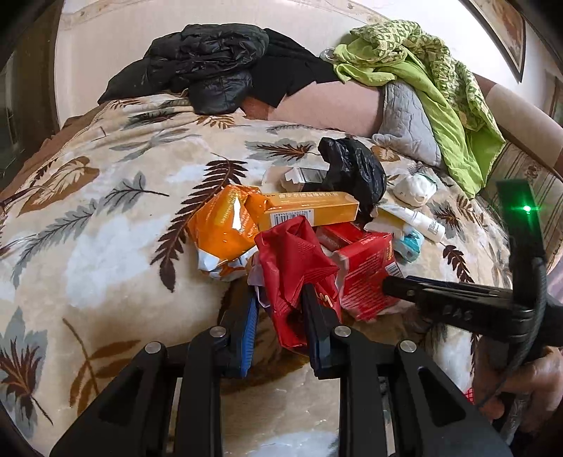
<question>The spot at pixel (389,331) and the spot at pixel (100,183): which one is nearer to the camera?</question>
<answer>The spot at pixel (389,331)</answer>
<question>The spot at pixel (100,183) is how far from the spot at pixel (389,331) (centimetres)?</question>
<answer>38.4cm</answer>
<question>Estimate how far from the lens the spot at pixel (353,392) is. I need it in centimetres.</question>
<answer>4.5cm</answer>
